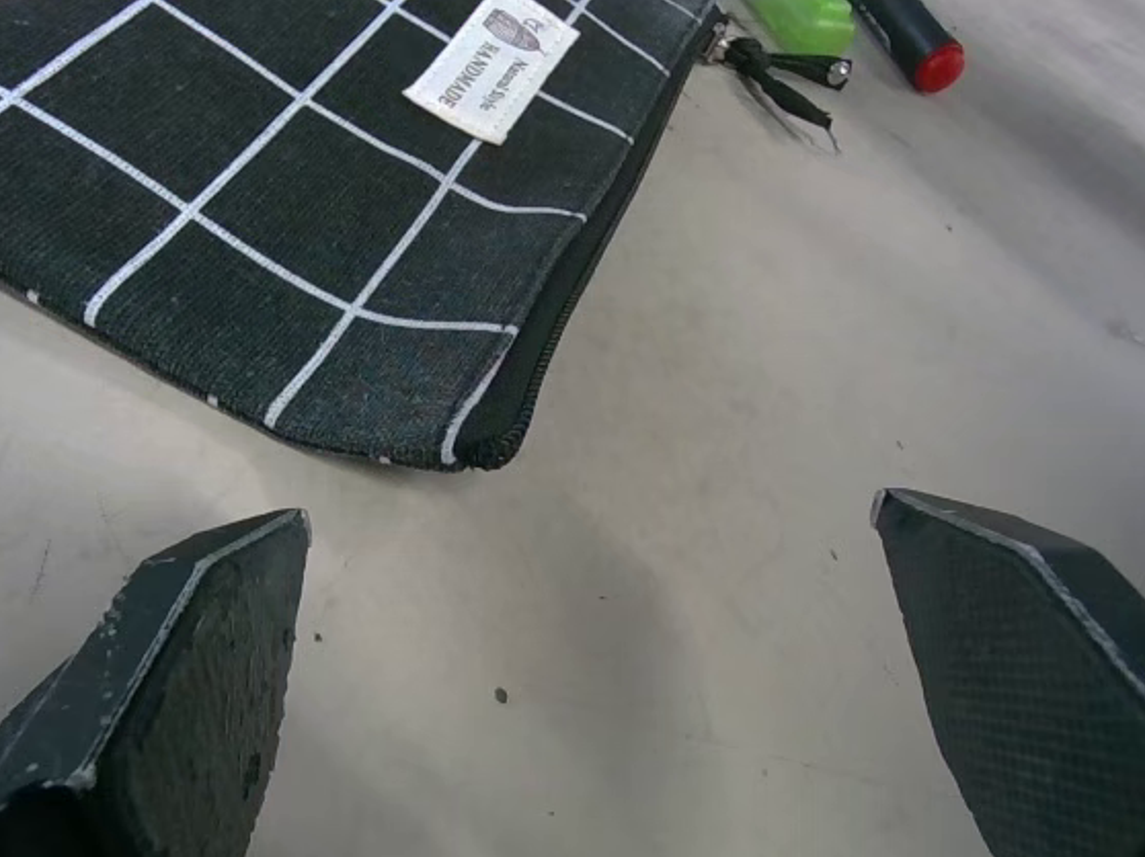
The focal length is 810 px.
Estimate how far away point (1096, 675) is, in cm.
6.2
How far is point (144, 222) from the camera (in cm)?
12.8
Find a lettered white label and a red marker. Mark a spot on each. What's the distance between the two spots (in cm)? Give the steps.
Lettered white label: pixel (489, 72), depth ~ 17.7 cm
Red marker: pixel (916, 44), depth ~ 26.8 cm
Offset across the image ~ 15.1 cm
Depth offset = 26.8 - 17.7 = 9.1 cm
Total distance = sqrt(offset across the image**2 + depth offset**2) = sqrt(15.1**2 + 9.1**2) = 17.6 cm
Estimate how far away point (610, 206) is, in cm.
17.2
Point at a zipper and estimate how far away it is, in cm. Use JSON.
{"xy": [626, 201], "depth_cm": 18.0}
